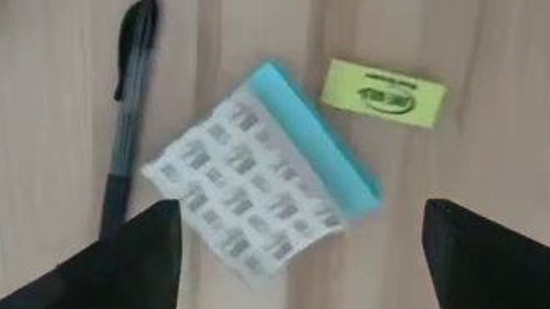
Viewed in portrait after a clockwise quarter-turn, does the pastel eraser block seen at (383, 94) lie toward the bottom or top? bottom
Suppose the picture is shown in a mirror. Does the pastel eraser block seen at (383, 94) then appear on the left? yes
